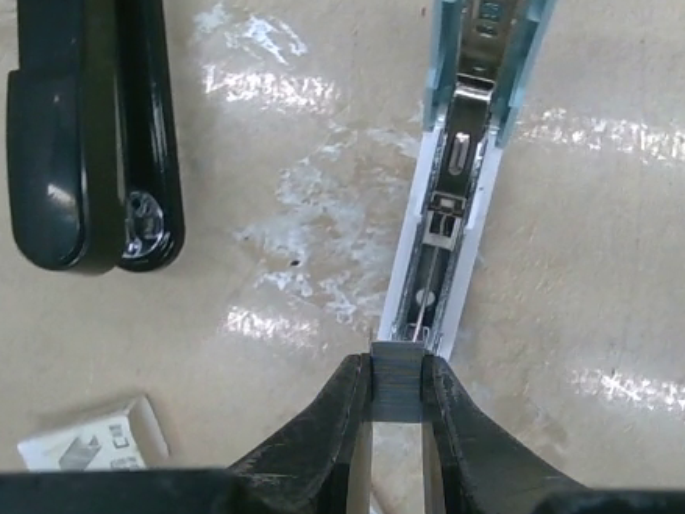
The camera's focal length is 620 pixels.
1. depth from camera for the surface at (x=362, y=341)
The depth is 9.8 inches.
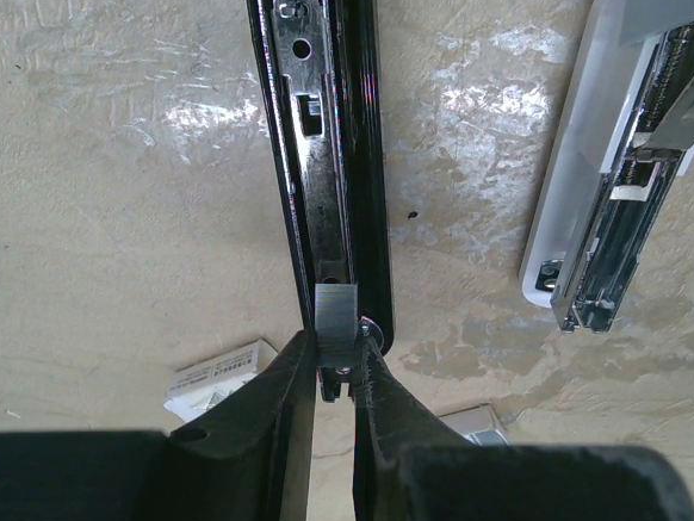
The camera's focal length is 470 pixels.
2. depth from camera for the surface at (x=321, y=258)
The depth is 5.5 inches.
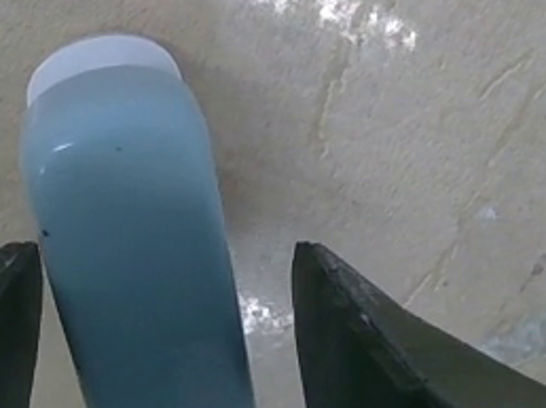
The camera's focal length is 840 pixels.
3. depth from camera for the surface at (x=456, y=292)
The depth is 7.6 inches.
